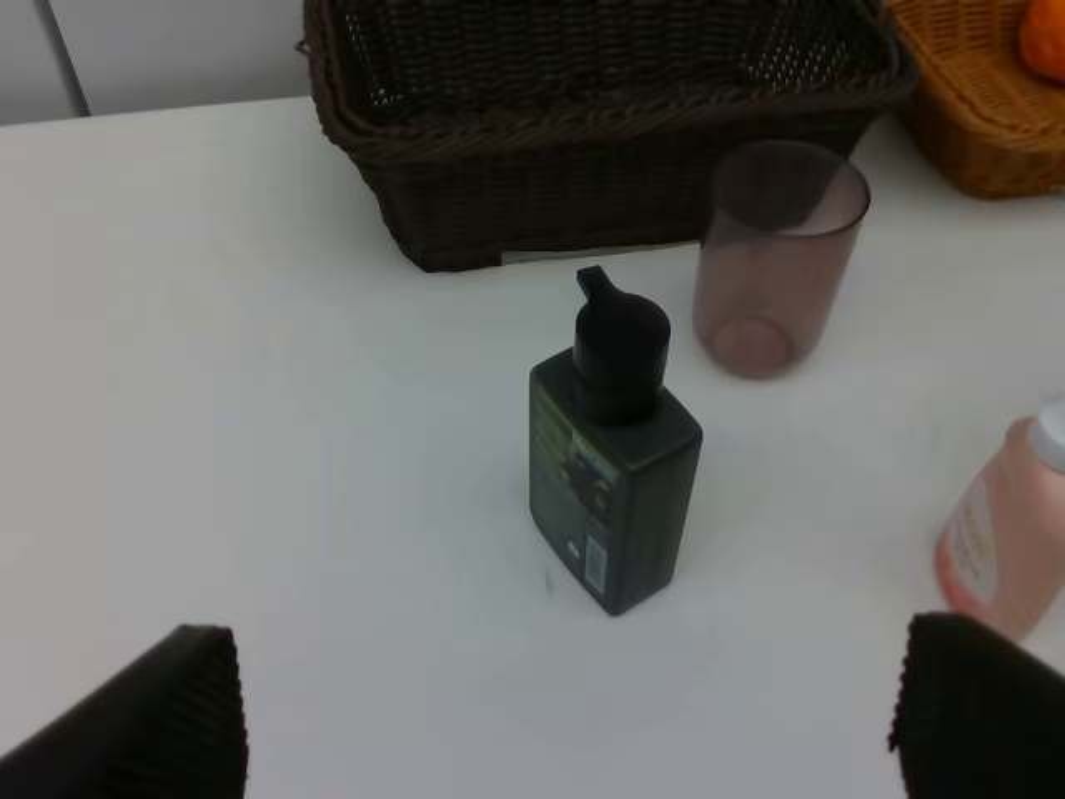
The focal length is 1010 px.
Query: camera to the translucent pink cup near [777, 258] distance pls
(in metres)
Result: It's roughly 0.429 m from the lens.
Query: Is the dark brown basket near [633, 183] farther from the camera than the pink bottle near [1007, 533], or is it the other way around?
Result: The more distant is the dark brown basket.
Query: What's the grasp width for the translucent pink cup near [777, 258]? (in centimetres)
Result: 6.4 cm wide.
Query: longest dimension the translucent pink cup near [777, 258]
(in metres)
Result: around 0.111 m
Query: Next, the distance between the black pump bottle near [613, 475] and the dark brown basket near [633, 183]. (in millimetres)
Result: It's about 217 mm.
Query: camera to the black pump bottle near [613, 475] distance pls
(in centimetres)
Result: Looks like 34.1 cm.
